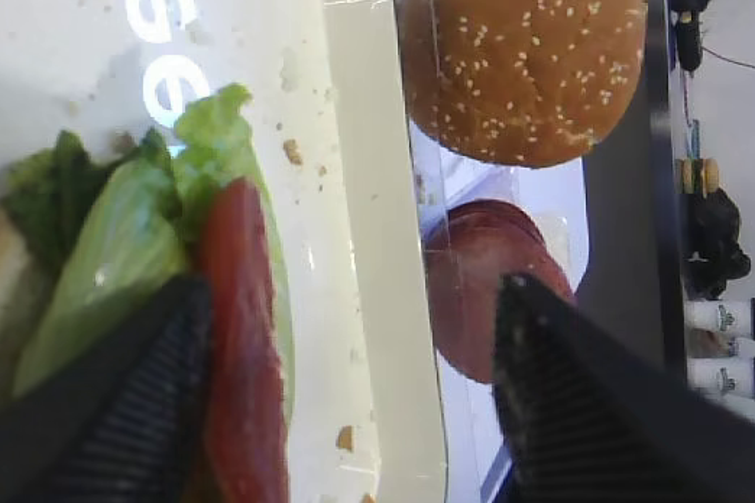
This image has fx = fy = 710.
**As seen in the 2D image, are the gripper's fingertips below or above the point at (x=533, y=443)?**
above

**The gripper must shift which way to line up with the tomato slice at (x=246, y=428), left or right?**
left

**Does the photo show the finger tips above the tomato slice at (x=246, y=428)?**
yes

